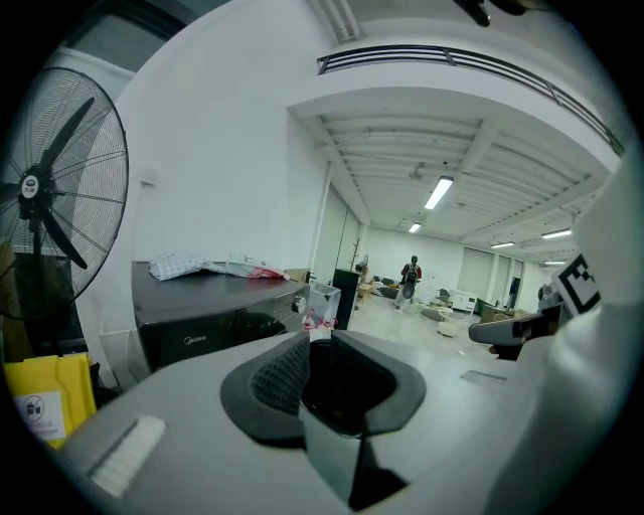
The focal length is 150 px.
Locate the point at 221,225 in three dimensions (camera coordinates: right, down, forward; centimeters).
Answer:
(-66.1, -20.7, 90.3)

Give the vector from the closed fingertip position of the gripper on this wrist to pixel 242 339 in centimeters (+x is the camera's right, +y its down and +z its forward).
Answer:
(-20.8, 15.8, 22.3)

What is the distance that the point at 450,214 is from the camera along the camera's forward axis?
2951 mm

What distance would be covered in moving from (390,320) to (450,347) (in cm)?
132.4

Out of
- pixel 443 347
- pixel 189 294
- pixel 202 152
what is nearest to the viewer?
pixel 189 294

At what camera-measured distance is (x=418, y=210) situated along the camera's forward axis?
11.071 ft

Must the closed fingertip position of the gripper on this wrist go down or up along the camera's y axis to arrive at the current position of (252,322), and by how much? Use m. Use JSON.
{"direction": "down", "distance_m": 0.119}

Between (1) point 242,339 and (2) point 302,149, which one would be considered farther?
(2) point 302,149

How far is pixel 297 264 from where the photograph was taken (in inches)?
73.56

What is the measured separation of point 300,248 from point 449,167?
2.41m

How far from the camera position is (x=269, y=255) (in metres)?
1.39

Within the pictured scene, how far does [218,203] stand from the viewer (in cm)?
84.8

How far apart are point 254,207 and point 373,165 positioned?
6.849 feet

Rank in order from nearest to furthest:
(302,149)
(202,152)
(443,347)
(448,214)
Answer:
(202,152), (302,149), (443,347), (448,214)

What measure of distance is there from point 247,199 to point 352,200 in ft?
9.85

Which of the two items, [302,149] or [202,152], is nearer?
[202,152]

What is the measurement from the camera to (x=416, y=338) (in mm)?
2288

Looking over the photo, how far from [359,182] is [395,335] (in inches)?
119.41

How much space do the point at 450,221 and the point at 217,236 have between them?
193.82 inches

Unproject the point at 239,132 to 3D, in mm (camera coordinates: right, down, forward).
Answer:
(-566, -877, 814)

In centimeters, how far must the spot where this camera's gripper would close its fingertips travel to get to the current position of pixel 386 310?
417.3

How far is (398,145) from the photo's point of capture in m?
1.58

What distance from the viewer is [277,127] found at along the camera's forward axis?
1.08m

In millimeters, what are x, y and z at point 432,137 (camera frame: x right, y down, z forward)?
(1271, -1363, 1223)

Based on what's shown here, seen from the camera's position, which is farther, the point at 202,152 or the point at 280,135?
the point at 280,135

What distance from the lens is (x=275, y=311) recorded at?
44.0 centimetres

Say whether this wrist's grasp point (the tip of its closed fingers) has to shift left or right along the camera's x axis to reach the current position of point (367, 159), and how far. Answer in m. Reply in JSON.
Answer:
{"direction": "right", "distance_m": 0.730}
